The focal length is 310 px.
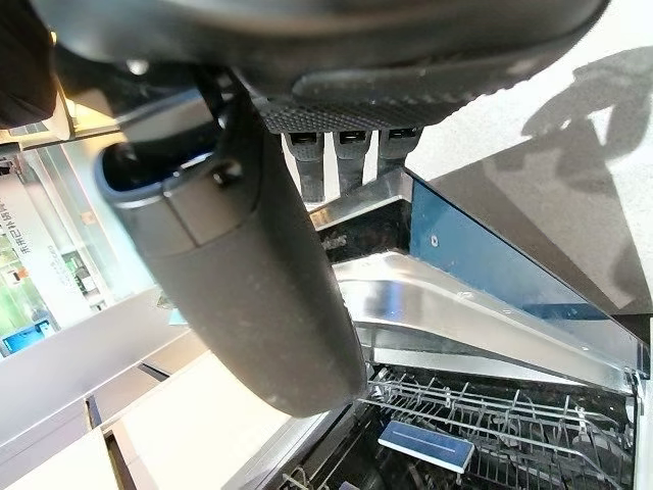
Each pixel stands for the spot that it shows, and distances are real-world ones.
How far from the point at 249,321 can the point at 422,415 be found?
0.700m

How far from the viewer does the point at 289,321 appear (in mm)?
73

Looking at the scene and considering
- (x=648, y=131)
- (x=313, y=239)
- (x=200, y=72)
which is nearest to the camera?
(x=200, y=72)

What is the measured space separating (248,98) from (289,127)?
0.096 feet

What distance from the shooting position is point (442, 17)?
43 millimetres

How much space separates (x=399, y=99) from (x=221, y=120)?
0.107ft

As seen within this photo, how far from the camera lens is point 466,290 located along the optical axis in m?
0.181

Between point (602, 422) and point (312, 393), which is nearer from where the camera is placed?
point (312, 393)

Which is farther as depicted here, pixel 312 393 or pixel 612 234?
pixel 612 234

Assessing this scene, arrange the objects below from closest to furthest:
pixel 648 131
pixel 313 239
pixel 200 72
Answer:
pixel 200 72, pixel 313 239, pixel 648 131

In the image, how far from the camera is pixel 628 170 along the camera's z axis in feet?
1.689

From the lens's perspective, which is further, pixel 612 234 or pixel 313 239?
pixel 612 234

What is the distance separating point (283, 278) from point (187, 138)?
0.108 feet

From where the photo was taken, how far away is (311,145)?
13.2 centimetres

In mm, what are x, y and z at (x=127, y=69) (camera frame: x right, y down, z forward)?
(-32, -30, 49)

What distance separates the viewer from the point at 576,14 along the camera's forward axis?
0.047 metres

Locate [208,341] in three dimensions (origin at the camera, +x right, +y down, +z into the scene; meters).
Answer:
(-0.029, 0.021, 0.076)

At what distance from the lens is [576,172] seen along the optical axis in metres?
0.561

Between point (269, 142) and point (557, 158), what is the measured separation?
689 millimetres

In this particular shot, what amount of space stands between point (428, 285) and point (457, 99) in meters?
0.119

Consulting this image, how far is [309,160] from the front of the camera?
14.6cm

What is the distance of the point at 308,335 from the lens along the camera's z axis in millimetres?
77

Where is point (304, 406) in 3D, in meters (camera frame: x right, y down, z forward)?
(-0.006, 0.044, 0.090)
